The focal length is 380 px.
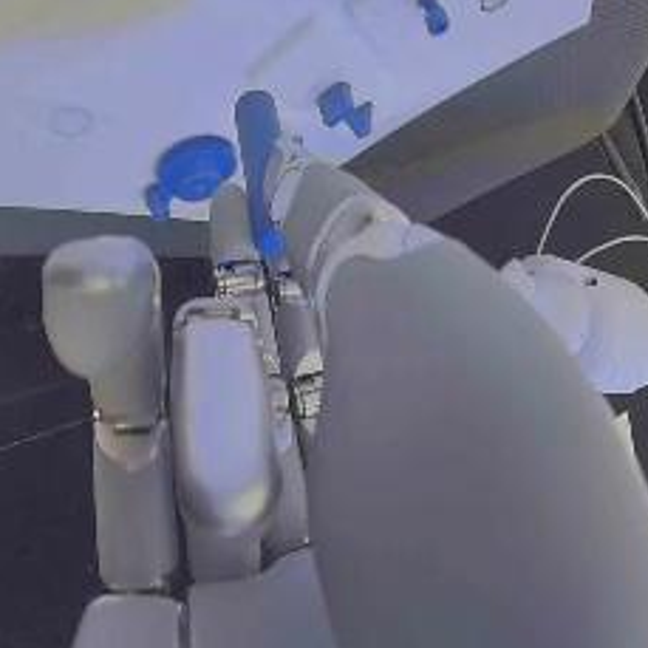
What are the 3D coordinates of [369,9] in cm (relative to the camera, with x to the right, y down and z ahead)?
(2.1, -14.0, 18.4)

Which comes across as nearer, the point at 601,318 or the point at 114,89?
the point at 114,89

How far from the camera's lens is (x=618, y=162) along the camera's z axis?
22.91 inches

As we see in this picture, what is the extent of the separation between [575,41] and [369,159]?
0.23 metres

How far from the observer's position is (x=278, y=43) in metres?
0.19

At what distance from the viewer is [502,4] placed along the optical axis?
0.644ft

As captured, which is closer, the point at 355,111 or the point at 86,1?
the point at 86,1

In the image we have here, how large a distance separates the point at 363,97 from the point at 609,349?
300 mm

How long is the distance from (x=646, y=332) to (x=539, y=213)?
415 mm

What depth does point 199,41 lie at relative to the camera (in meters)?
0.17

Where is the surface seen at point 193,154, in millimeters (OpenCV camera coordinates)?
(-91, -92, 247)

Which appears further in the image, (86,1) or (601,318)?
(601,318)

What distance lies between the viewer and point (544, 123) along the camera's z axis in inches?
16.90

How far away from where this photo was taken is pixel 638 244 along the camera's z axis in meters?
0.58

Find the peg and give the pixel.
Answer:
(258, 157)

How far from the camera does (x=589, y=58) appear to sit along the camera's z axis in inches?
11.43

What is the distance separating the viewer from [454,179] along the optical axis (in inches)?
21.49

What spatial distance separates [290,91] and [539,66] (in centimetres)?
24.3
